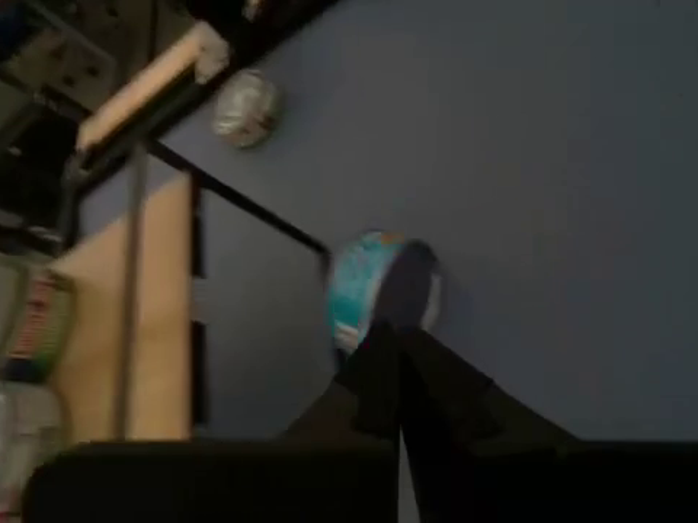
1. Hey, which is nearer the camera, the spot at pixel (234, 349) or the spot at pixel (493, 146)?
the spot at pixel (493, 146)
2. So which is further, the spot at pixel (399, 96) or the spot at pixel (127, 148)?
the spot at pixel (127, 148)
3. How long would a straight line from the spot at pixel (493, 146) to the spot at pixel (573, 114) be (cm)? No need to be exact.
6cm
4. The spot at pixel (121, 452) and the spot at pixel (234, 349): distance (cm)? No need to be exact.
41cm
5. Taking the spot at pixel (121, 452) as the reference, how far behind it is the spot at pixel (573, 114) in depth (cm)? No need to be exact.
29cm
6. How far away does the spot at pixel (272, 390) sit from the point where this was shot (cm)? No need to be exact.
39cm
